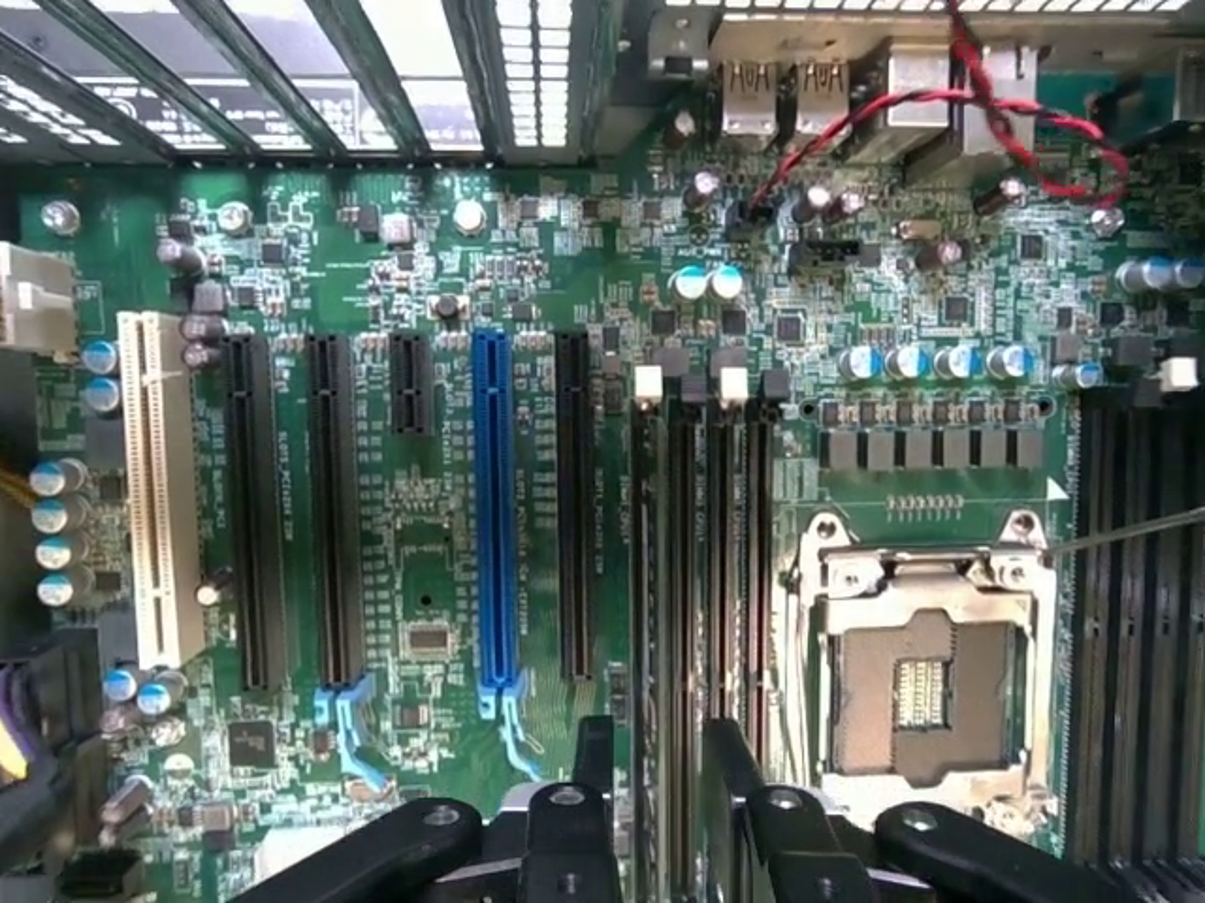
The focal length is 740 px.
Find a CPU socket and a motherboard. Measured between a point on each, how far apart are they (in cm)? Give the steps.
CPU socket: pixel (934, 638), depth: about 20.3 cm
Motherboard: pixel (441, 465), depth: about 19.4 cm
Offset across the image: about 14.2 cm
Depth offset = 20.3 - 19.4 = 0.9 cm
Total distance = sqrt(offset across the image^2 + depth offset^2) = sqrt(14.2^2 + 0.9^2) = 14.2 cm
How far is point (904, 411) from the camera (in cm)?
19.8
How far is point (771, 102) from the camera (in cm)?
17.5
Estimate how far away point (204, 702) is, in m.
0.195
